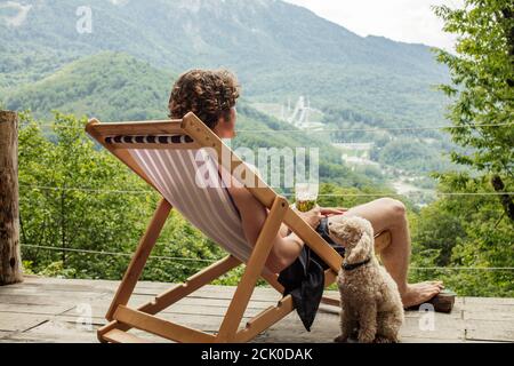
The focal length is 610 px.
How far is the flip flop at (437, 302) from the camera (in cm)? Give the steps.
Endpoints: (406, 308), (451, 311)
True size ≈ 19.0 cm
Size in the image = √((451 - 406)² + (311 - 308)²) = 45 px
Depth = focal length × true size / size in the image = 610 × 19.0 / 45 = 257.6 cm
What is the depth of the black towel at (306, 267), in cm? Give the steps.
Endpoints: (326, 217), (308, 331)
True size ≈ 39.0 cm
Size in the image = √((326 - 308)² + (331 - 217)²) = 115 px
Depth = focal length × true size / size in the image = 610 × 39.0 / 115 = 206.9 cm
